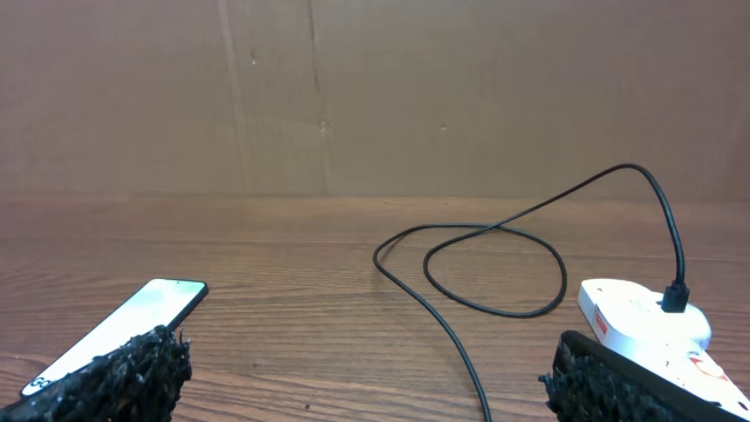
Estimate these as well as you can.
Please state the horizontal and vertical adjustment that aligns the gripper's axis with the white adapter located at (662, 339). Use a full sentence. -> The sideways and vertical offset from the gripper's axis to the white adapter located at (662, 339) is 206 millimetres right and 124 millimetres down.
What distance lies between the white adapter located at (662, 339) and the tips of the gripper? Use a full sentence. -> From the fingertips, the distance to the white adapter located at (662, 339) comes to 275 millimetres.
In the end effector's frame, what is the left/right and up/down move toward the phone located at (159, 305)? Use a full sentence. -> The sideways and vertical offset from the gripper's axis to the phone located at (159, 305) is 223 millimetres left and 184 millimetres down.
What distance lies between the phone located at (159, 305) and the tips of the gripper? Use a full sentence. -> From the fingertips, the distance to the phone located at (159, 305) comes to 378 millimetres.
